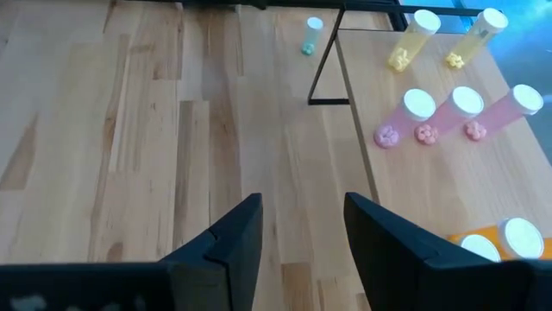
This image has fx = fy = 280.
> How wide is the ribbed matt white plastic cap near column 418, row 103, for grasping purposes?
26 mm
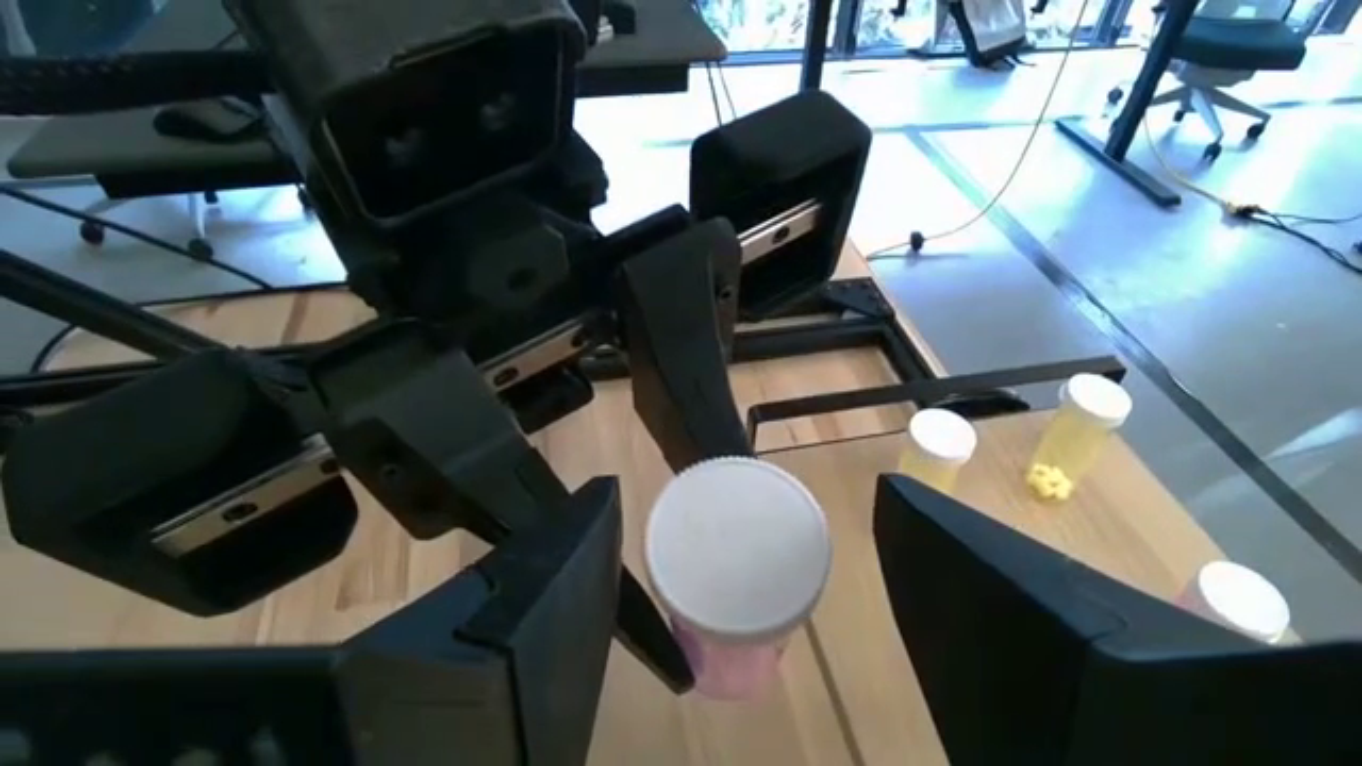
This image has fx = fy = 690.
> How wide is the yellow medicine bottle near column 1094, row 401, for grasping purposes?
23 mm
